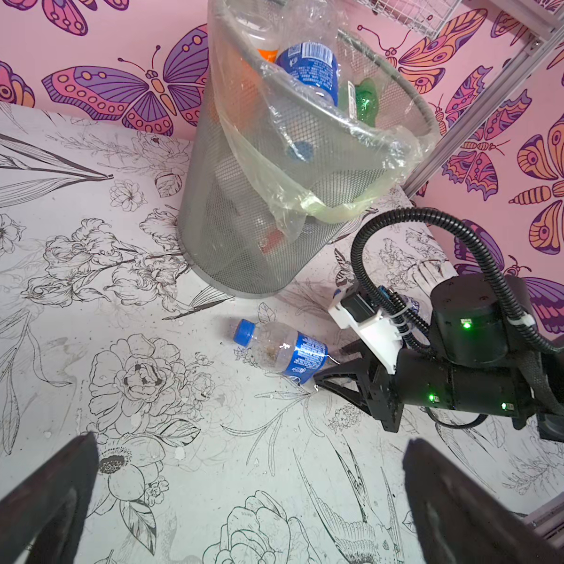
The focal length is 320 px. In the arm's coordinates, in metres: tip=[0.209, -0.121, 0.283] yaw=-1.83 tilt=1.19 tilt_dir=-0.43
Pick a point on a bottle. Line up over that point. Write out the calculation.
Bottle: pixel (290, 353)
Spot straight below the gripper: (137, 521)
Gap right in the picture ≈ 0.149 m
Gap up in the picture ≈ 0.166 m
Picture right, in the arm's axes = (cos(yaw), sin(yaw)) = (cos(-1.83), sin(-1.83)) = (-0.256, -0.967)
Picture up, in the arm's axes = (-sin(yaw), cos(yaw)) = (0.967, -0.256)
Move = gap right × picture right + gap up × picture up = 0.149 × (-0.256, -0.967) + 0.166 × (0.967, -0.256) = (0.122, -0.187) m
New position = tip + move = (0.209, -0.121) + (0.122, -0.187) = (0.331, -0.308) m
Distance to move = √(0.122² + (-0.187)²) = 0.223 m
Lined up to begin with (within 0.02 m)? 0.223 ≥ 0.02, so no
